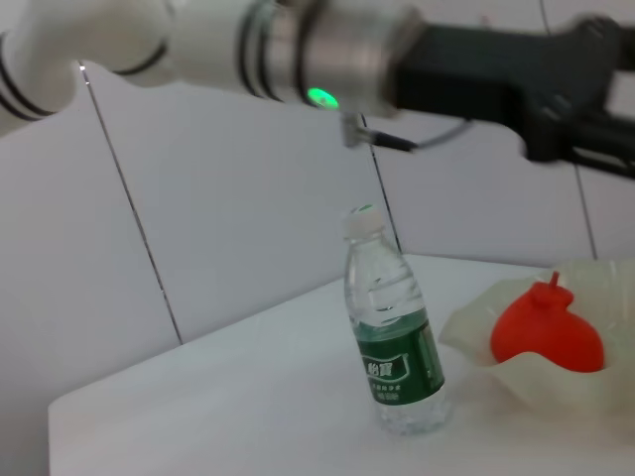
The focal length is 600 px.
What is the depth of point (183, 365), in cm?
80.6
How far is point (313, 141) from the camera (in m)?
0.975
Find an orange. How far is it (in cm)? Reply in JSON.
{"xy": [546, 332], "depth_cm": 46.9}
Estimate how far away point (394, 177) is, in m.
0.993
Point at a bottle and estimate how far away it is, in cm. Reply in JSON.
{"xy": [394, 338], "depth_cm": 44.9}
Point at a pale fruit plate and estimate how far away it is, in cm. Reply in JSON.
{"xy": [526, 388], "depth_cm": 42.9}
